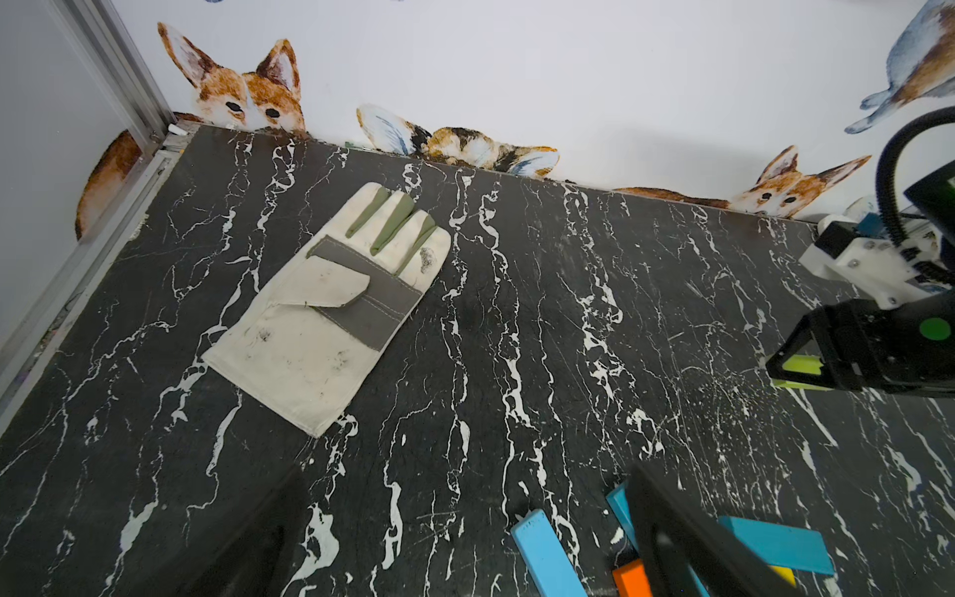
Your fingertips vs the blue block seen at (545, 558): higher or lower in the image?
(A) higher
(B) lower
(A)
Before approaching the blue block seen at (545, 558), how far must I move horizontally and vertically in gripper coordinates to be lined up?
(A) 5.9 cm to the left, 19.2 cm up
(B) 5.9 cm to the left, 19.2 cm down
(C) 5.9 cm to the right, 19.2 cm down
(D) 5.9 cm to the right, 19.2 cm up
(C)
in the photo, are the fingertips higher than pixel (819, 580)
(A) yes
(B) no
(A)
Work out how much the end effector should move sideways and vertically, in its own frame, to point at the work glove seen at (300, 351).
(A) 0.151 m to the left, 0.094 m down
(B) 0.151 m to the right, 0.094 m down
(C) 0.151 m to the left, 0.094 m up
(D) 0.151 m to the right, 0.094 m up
(A)
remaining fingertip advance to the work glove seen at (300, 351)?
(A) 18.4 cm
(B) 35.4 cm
(A)
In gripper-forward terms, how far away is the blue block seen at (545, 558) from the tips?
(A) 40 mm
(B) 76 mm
(B)
